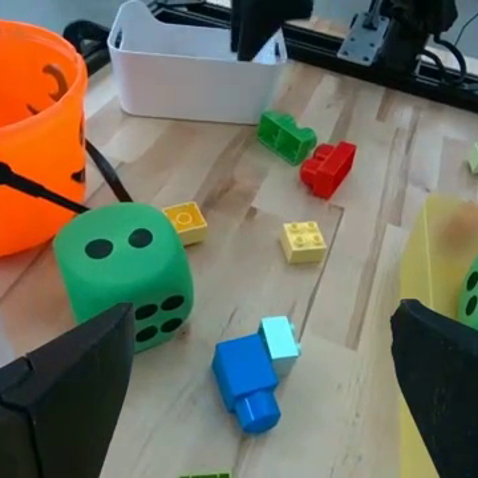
From the wrist camera, does the green die @ <125, 276> show up left or right of the gripper? -> Left
how far ahead along the gripper direction is the blue brick @ <248, 375> -> 13.8 cm
How far forward until the jaws are level with the green die @ <125, 276>? -> 14.3 cm
